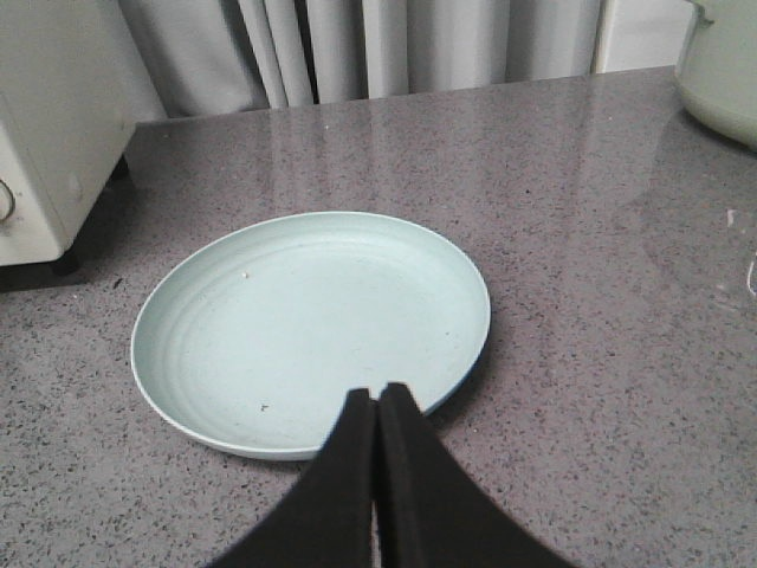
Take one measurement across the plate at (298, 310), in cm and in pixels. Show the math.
Real span ~ 19.5 cm
Edges: (144, 394), (475, 266)
Apparent span = sqrt((475 - 144)**2 + (394 - 266)**2) = 355 px
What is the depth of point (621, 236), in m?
0.41
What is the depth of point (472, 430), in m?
0.29
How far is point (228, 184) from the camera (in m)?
0.51
